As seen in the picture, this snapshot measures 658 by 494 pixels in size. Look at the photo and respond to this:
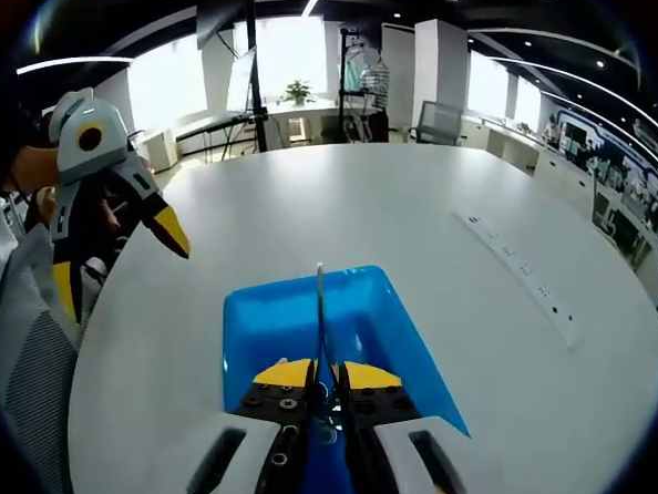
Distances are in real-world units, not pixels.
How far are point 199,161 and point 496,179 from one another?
12.771ft

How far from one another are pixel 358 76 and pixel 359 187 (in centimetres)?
158.9

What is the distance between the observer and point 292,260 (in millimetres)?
266

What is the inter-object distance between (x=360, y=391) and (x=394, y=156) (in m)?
0.621

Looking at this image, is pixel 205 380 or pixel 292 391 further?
pixel 205 380

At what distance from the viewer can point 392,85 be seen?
334.2 cm

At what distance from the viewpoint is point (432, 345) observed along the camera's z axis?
177mm

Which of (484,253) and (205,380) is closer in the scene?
(205,380)

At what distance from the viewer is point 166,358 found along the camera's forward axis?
16.1 cm

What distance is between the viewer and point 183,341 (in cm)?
17.7

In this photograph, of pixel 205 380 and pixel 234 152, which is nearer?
pixel 205 380

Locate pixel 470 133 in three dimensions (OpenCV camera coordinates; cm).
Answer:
(185.5, -152.2, 242.4)

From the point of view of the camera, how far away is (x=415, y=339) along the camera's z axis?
0.131m

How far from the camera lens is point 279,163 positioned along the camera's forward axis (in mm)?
549

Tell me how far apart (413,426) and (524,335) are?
218 mm

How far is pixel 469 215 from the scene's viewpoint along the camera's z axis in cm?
34.7

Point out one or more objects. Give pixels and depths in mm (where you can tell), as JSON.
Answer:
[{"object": "container", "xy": [267, 323], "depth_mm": 179}, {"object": "tweezers", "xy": [319, 311]}]

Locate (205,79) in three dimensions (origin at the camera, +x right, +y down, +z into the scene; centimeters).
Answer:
(-206.9, -286.0, 278.6)
